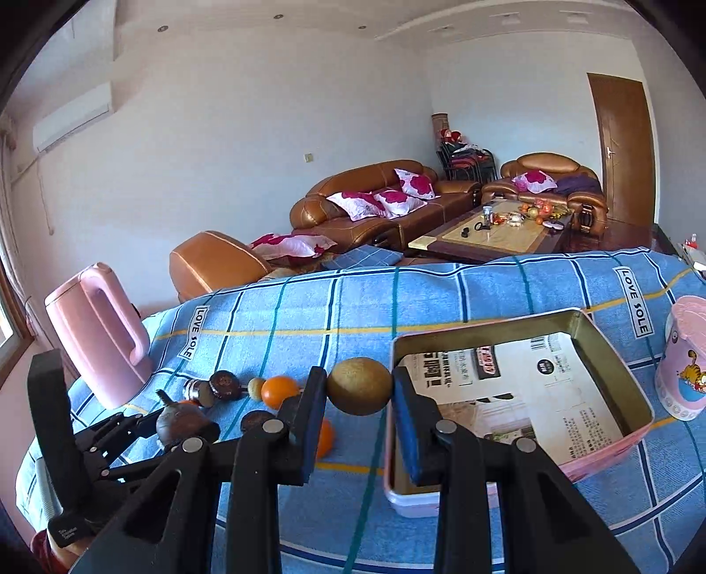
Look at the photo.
The z-distance from the camera to the spot at pixel 392,201 is 2.3 meters.
Between the spot at pixel 434,406 and the spot at pixel 262,134, the nearer to the camera turns out to be the spot at pixel 434,406.
The spot at pixel 252,123 is at a depth of 1.9 meters.
The spot at pixel 299,277 is at a depth of 0.4 meters.
Along the camera's viewing axis, the spot at pixel 334,150 is 2.6 meters out.
distance from the spot at pixel 434,406 to the spot at pixel 262,134 is roughly 2.7 meters
